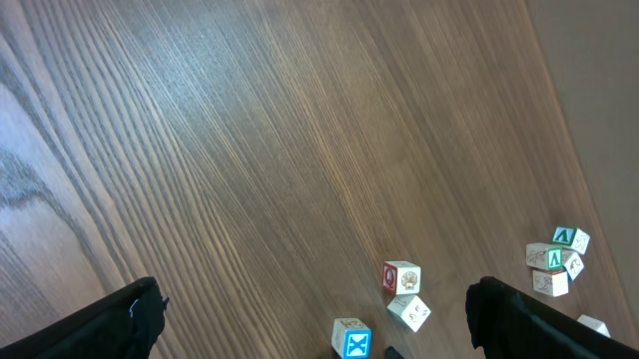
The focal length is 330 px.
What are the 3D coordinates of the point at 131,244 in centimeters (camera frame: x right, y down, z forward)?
(-16.9, 5.8, 28.8)

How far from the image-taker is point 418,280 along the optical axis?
0.357m

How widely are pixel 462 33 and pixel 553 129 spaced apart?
0.683 ft

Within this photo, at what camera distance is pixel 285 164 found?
1.104 feet

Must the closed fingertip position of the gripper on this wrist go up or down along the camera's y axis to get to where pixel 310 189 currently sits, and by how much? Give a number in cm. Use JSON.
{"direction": "up", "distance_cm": 2.3}

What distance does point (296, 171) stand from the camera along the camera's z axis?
0.341 meters

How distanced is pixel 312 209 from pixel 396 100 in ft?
0.545

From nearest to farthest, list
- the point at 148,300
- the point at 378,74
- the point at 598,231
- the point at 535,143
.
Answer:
the point at 148,300 → the point at 378,74 → the point at 535,143 → the point at 598,231

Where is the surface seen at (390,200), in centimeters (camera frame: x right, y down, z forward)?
(8.3, 2.4, 38.1)

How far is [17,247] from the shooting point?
26.1 centimetres

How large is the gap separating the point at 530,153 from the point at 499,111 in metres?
0.082

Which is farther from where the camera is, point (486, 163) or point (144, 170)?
point (486, 163)

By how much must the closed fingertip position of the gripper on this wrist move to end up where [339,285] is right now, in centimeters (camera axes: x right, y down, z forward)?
(2.3, 8.3, 26.2)

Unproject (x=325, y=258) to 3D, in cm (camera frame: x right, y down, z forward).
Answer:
(0.7, 8.5, 35.2)

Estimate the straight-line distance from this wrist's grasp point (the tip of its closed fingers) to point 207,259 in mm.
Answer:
244

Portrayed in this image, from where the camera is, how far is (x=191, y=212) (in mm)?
305

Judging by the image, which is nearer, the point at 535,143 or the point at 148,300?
the point at 148,300

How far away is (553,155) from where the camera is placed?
1.575ft

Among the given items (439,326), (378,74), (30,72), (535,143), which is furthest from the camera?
(535,143)

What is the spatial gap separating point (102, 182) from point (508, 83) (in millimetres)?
504

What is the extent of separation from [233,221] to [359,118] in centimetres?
17.8

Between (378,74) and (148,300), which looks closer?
(148,300)

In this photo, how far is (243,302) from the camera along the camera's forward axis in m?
0.321

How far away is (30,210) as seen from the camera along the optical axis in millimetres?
264

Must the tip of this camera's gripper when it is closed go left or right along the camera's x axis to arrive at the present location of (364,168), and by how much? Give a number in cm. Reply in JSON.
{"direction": "right", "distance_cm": 5.2}

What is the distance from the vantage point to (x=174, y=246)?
0.300 metres

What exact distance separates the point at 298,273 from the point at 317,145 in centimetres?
13.8
